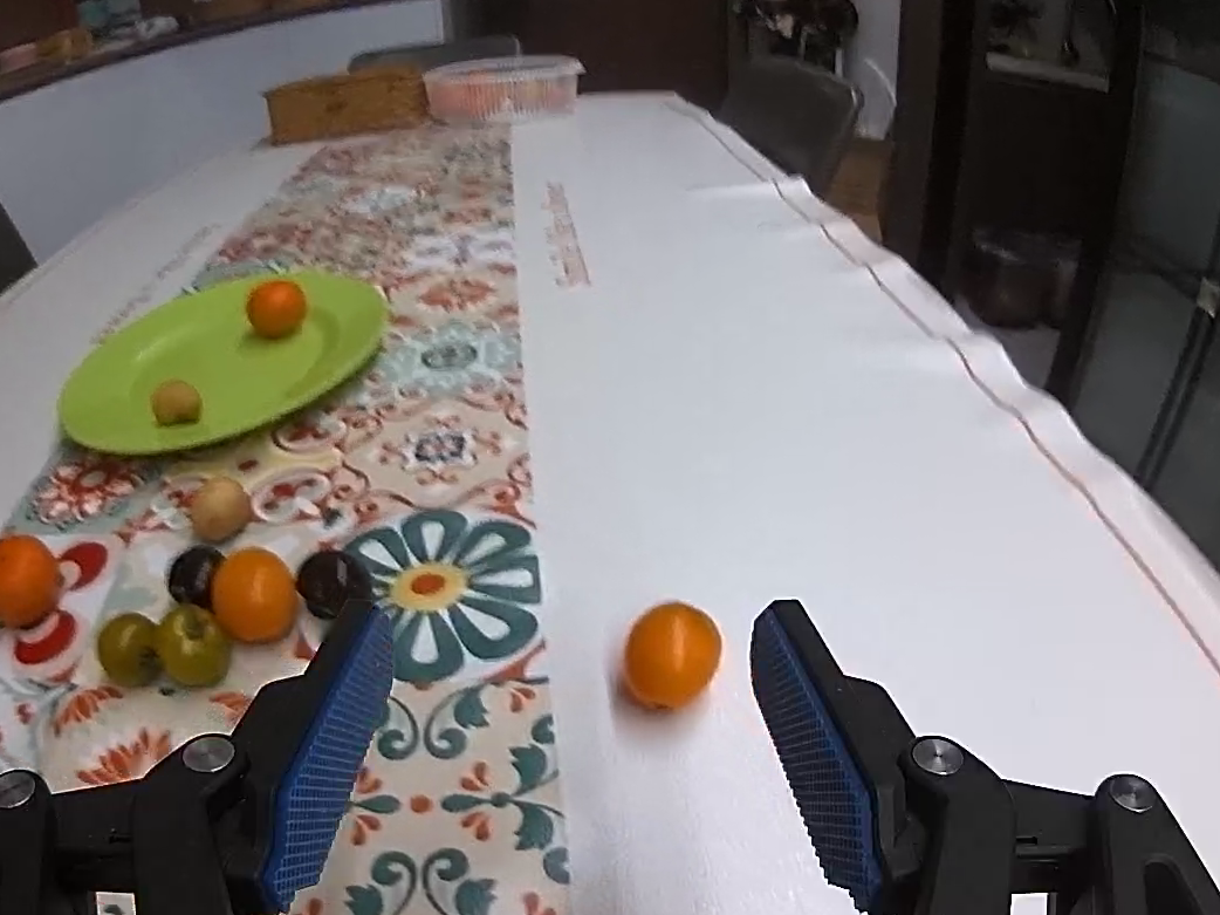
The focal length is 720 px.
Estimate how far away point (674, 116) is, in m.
1.03
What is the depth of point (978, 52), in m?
1.58
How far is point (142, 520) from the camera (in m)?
0.30
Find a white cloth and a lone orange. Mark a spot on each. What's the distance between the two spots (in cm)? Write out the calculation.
White cloth: pixel (797, 432), depth ≈ 34.4 cm
Lone orange: pixel (671, 651), depth ≈ 21.0 cm
Difference across the image ≈ 10.3 cm
Depth difference = 34.4 - 21.0 = 13.4 cm
Distance = √(difference across the image² + depth difference²) = √(10.3² + 13.4²) = 16.9 cm
